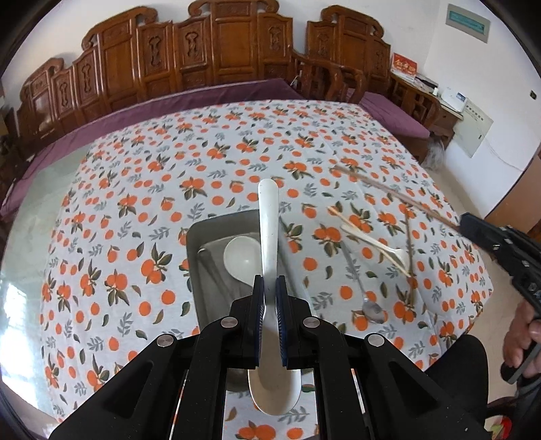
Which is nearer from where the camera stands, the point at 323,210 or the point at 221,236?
the point at 221,236

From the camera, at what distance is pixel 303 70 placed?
0.862m

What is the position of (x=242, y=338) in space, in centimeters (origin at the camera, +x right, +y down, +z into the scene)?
(-1.1, 4.3, 7.4)

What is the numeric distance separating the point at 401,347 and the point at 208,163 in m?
0.483

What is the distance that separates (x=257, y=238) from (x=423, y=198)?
418mm

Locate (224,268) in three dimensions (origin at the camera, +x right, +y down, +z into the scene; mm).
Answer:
(-64, 53, 281)

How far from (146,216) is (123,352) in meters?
0.232

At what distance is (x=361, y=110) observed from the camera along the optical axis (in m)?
0.650

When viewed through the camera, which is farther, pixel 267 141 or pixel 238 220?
pixel 267 141

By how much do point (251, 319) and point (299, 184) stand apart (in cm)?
33.2

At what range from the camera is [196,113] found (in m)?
0.539

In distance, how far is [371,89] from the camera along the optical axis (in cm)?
116.5

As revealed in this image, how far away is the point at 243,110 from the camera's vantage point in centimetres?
55.0

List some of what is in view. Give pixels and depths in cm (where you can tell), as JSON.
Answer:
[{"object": "orange-patterned cloth", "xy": [210, 156], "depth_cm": 41.8}, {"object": "metal tray", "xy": [200, 233], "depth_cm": 27.2}, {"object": "metal spoon", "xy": [368, 304], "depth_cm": 26.7}, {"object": "long white spoon", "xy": [268, 216]}, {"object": "white plastic spoon", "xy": [375, 242], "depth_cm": 31.8}]

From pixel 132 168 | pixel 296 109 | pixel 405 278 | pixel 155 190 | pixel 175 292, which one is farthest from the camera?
pixel 296 109

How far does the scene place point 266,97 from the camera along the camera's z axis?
2.907 feet

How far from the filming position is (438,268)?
30.4cm

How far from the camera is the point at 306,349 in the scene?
0.069 meters
